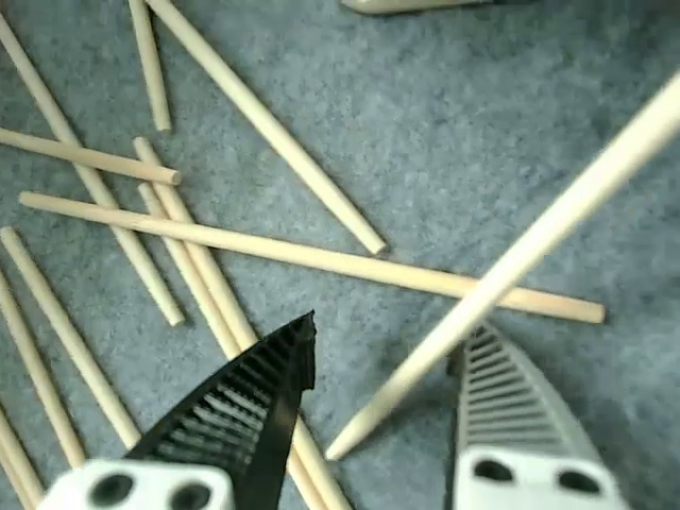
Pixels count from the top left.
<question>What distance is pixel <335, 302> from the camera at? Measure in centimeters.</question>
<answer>13.2 cm.</answer>
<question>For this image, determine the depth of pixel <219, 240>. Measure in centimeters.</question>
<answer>14.4 cm.</answer>
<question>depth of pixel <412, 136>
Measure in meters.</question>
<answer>0.122 m.</answer>
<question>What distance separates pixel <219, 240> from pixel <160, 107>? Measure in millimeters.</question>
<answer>47 mm.</answer>
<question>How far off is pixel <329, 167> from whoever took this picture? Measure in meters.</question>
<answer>0.131 m.</answer>
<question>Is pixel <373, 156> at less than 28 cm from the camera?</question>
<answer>Yes.</answer>
